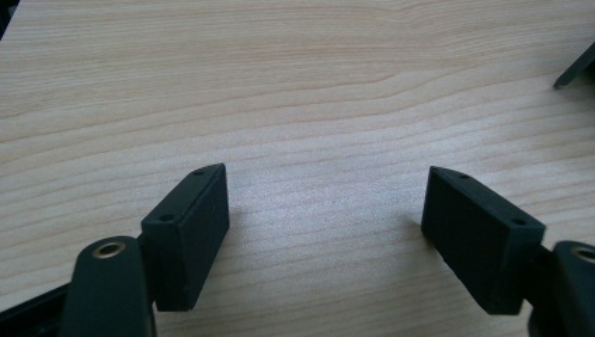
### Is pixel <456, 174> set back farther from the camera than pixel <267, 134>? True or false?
false

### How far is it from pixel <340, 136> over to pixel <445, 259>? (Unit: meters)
around 0.063 m

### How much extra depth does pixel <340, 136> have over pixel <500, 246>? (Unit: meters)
around 0.065 m

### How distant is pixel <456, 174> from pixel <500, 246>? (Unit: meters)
around 0.026 m

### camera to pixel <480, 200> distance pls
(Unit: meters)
around 0.073 m

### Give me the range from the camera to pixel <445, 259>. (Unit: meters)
around 0.084 m

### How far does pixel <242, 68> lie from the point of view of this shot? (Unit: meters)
around 0.147 m

